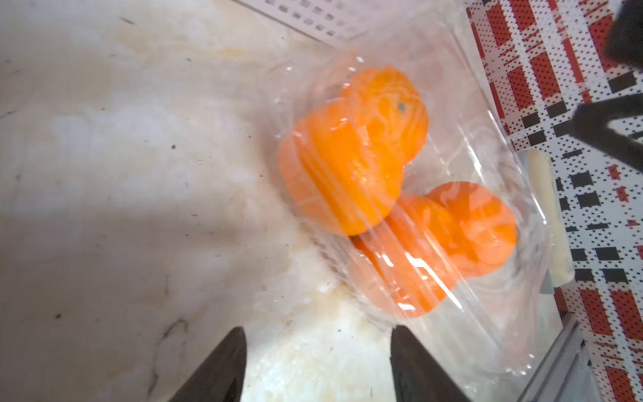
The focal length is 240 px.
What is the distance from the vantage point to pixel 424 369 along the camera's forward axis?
7.2 centimetres

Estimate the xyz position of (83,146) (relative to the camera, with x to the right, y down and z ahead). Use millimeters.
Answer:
(-117, -25, 118)

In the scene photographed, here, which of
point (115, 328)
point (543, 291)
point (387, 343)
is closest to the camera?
point (115, 328)

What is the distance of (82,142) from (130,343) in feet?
0.309

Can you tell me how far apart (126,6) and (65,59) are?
0.047 meters

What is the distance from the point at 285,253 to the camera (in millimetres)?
163

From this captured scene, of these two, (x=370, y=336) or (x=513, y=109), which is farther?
(x=513, y=109)

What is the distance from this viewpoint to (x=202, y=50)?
161 millimetres

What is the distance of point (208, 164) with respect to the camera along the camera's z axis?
5.84 inches

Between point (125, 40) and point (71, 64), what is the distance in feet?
0.098

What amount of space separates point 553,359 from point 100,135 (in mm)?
536

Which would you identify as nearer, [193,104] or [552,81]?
[193,104]

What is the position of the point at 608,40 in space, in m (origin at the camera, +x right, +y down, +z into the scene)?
(0.398, -0.208, 0.346)

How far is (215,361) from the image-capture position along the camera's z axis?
0.074 metres

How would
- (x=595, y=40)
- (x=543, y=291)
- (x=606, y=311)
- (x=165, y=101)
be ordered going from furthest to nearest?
(x=606, y=311)
(x=595, y=40)
(x=543, y=291)
(x=165, y=101)

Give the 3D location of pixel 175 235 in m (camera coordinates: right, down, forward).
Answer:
(-0.079, 0.018, 0.132)

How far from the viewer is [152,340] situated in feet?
0.387

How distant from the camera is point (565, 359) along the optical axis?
0.358 meters

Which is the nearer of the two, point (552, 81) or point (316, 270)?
point (316, 270)

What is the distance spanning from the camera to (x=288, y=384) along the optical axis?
147 millimetres

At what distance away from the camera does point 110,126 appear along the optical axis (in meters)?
0.126

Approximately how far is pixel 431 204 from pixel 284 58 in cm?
15.3

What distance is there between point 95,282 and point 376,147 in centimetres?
14.8
